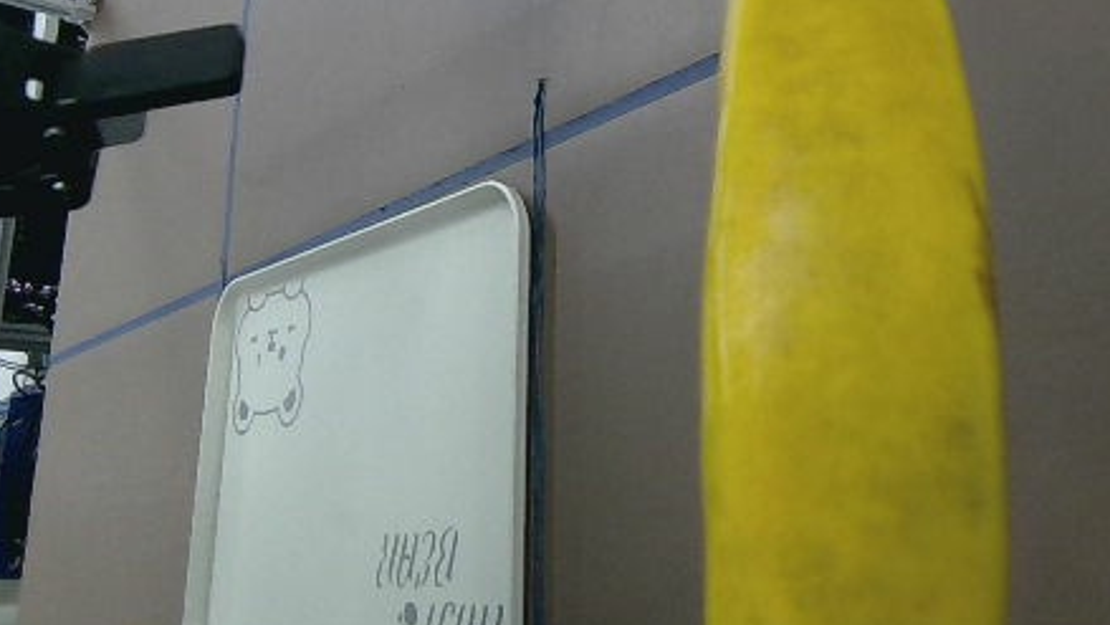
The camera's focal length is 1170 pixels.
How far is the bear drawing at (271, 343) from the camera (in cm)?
82.2
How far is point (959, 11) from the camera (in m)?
0.456
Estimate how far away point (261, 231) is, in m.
0.870
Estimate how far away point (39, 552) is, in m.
1.070
